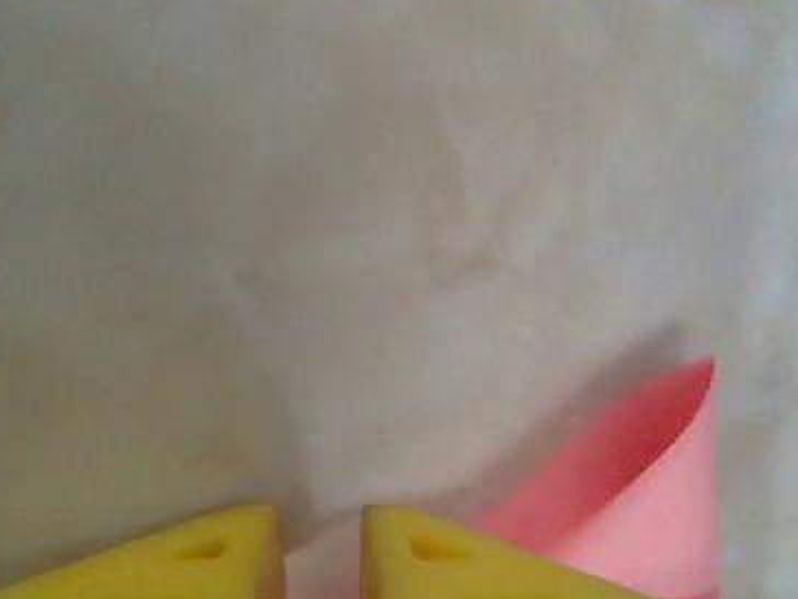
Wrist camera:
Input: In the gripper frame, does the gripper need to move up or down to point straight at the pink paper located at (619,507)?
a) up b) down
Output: b
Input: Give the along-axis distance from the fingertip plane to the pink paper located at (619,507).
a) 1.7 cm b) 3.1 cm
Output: b
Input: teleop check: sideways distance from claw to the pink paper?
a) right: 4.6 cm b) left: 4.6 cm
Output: a
